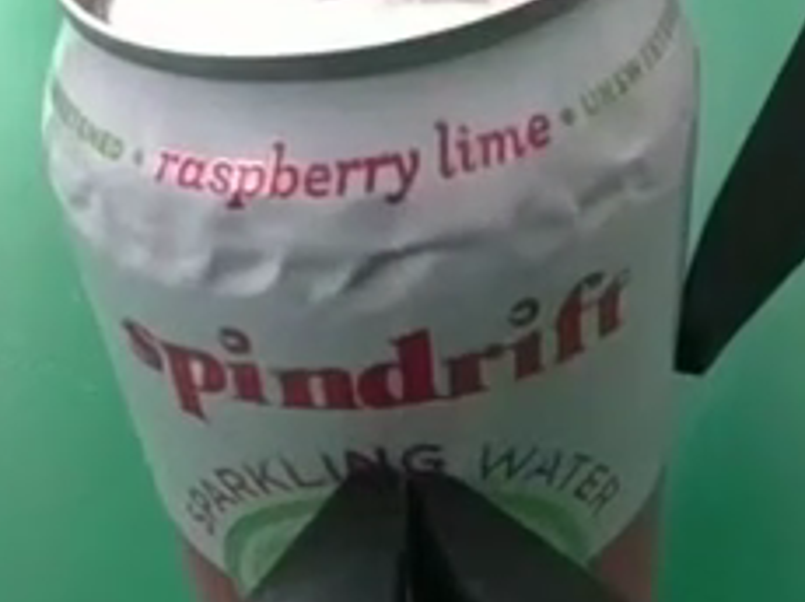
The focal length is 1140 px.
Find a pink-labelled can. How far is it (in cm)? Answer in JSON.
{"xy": [376, 89], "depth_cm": 8.8}
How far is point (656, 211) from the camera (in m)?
0.101
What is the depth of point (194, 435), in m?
0.110
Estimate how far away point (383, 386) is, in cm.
9.9
